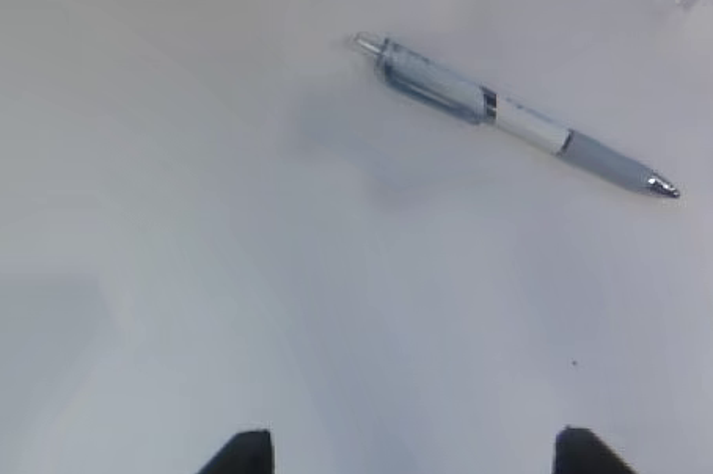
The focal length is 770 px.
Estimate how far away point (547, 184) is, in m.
0.33
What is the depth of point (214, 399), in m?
0.29
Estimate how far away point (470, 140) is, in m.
0.32
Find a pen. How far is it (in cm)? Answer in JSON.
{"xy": [410, 72], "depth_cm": 31.4}
